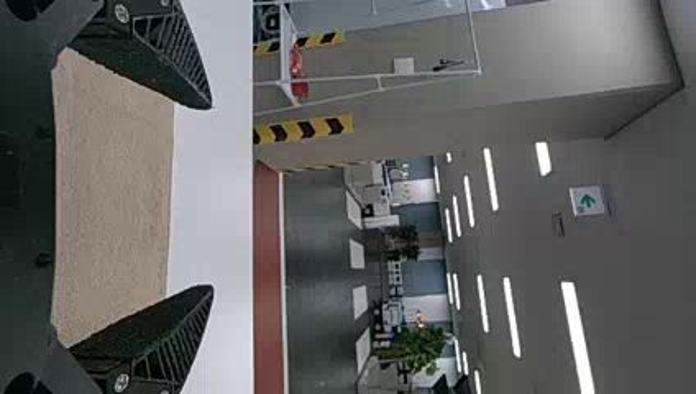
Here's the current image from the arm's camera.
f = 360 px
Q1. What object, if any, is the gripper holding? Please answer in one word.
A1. Nothing

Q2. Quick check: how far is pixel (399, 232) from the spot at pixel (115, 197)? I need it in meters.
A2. 13.90

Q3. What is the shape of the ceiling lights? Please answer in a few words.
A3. Long, thin rectangles

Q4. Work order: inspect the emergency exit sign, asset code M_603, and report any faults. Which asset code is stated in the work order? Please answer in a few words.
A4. M_603

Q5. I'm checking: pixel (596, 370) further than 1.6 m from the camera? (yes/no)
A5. Yes

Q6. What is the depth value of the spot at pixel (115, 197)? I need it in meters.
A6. 0.34

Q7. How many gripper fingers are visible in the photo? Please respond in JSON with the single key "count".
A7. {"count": 2}

